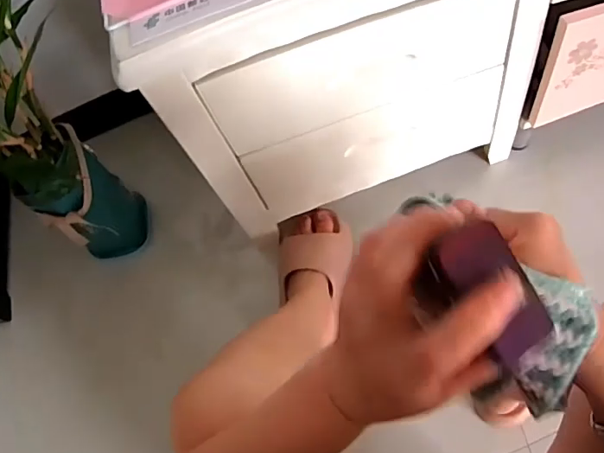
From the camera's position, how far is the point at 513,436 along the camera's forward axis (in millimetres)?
673

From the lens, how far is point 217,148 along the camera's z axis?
22.41 inches

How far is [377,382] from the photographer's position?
236mm

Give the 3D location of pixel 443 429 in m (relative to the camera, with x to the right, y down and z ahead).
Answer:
(0.193, 0.280, 0.674)

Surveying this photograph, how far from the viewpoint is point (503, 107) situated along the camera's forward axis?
26.79 inches

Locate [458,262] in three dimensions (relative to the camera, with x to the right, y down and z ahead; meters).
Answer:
(0.060, 0.014, 0.199)

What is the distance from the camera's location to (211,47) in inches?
17.08

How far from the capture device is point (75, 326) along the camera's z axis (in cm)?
91.5

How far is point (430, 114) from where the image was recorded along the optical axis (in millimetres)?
655

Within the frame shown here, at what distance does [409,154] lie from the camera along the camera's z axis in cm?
73.4

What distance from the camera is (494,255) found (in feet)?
0.653
